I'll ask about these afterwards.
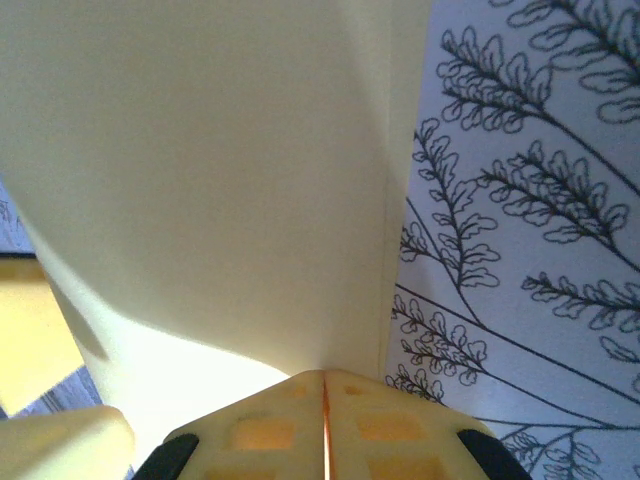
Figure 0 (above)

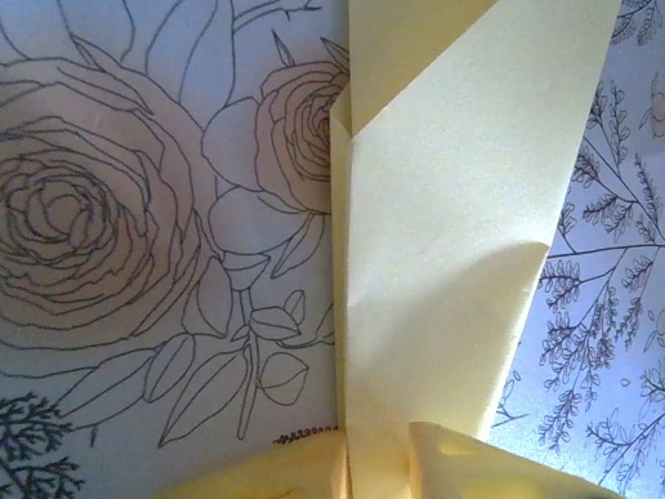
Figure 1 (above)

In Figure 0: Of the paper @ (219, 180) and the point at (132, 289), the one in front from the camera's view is the paper @ (219, 180).
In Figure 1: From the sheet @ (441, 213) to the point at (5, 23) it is 67 mm.
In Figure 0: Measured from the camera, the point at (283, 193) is 74 mm away.
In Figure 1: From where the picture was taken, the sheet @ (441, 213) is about 88 mm away.
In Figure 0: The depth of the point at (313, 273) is 78 mm.
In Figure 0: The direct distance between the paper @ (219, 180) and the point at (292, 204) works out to 17 mm.
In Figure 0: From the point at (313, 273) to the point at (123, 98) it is 56 mm.
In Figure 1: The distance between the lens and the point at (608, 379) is 143 mm.
